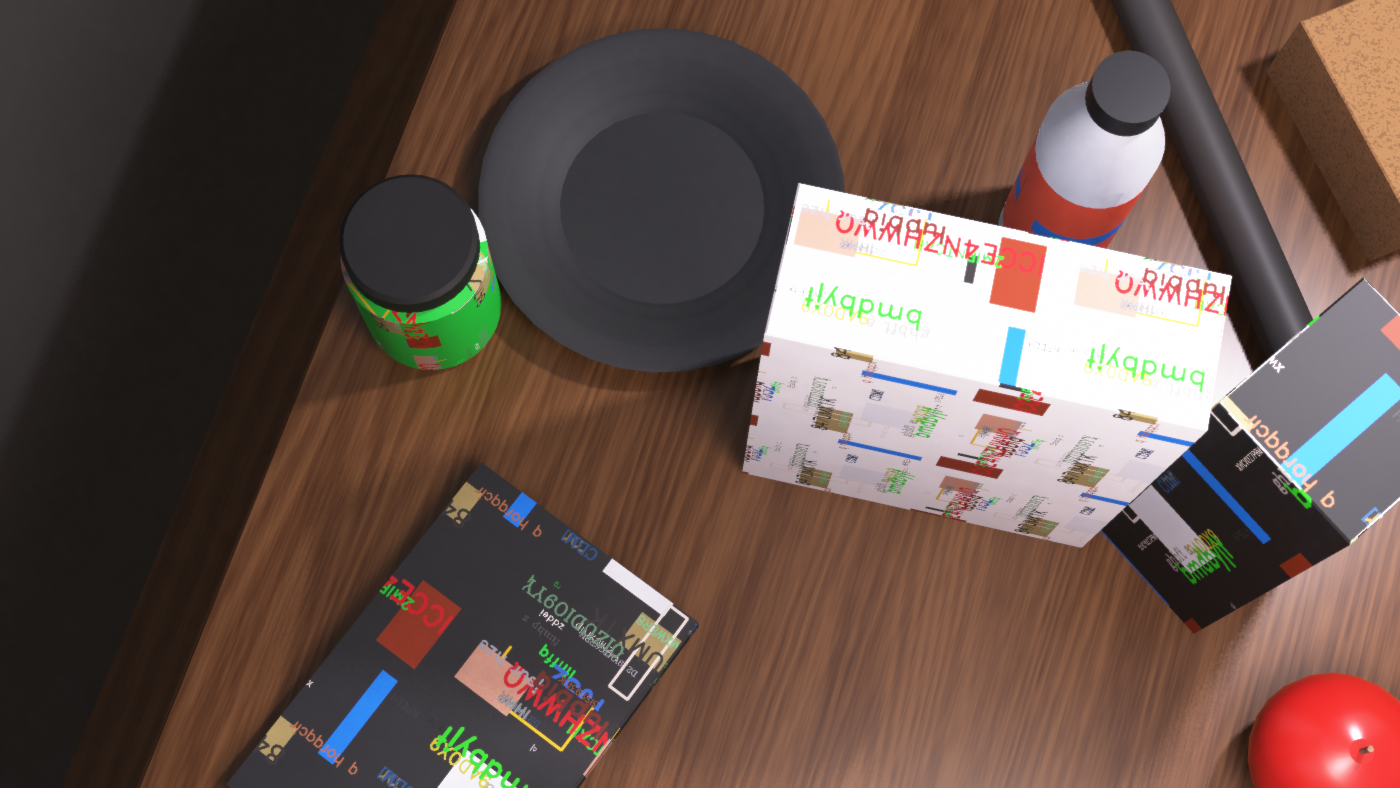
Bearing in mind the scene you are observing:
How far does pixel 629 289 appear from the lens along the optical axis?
88.4 centimetres

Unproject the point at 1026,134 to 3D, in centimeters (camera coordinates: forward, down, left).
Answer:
(91.1, -12.1, -15.3)

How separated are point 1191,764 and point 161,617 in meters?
0.88

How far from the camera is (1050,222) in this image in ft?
2.72

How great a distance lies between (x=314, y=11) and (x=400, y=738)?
76.8 centimetres

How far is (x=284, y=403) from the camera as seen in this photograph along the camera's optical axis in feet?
4.96

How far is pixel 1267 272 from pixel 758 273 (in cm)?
22.7

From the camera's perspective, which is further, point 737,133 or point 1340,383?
point 737,133

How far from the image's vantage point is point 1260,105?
91.7cm

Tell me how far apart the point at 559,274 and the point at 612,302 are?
0.089ft

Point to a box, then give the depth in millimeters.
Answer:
(978, 367), 662 millimeters

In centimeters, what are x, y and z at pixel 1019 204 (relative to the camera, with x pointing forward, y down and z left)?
(84.7, -8.2, -13.9)

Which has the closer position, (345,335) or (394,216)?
(394,216)

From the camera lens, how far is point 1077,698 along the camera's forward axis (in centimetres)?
84.1

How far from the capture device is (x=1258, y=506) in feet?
2.29

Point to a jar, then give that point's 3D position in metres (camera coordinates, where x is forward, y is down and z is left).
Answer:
(420, 271), at (0.789, -0.050, 0.113)

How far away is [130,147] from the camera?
118.3cm

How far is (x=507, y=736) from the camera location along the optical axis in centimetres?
81.9

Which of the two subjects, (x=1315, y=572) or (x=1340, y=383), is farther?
(x=1315, y=572)
